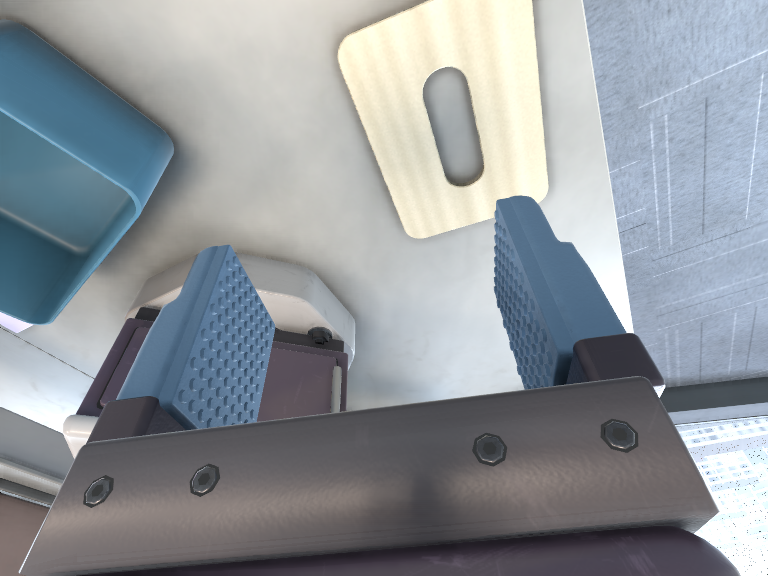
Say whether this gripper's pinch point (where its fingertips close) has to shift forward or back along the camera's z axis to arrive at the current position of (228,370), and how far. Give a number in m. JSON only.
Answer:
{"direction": "back", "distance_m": 0.021}

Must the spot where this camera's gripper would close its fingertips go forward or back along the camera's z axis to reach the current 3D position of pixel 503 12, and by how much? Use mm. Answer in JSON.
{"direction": "forward", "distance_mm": 138}

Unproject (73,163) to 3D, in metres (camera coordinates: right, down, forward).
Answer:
(-0.248, -0.099, 0.335)

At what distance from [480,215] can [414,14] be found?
0.169 m

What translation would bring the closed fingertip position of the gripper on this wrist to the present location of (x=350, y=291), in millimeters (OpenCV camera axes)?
(-32, 9, 319)

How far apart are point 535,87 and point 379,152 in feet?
0.402

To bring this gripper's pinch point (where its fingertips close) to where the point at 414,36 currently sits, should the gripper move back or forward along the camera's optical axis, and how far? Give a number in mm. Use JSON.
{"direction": "forward", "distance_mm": 146}

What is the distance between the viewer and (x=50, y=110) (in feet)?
0.809

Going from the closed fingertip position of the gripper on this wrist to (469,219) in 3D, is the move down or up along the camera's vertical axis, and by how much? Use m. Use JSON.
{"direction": "up", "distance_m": 0.057}

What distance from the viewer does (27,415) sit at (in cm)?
60.5

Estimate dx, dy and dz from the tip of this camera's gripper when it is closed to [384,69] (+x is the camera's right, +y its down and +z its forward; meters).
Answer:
(0.004, -0.146, 0.159)

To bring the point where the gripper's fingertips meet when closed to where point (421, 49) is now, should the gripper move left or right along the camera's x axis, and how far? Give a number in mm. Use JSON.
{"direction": "right", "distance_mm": 29}

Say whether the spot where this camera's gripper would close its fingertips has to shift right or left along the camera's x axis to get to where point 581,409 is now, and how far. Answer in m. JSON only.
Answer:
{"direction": "right", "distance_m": 0.033}

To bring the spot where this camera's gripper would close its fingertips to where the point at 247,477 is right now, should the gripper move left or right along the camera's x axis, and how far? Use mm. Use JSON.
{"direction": "left", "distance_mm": 17}

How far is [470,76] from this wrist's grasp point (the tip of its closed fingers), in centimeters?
22.8

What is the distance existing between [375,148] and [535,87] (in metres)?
0.124

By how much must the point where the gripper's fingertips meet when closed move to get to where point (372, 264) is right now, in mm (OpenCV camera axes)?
(-8, -18, 294)

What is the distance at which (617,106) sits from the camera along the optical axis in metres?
1.072

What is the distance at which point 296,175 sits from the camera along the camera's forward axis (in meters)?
0.353

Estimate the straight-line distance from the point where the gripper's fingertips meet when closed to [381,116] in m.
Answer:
0.219
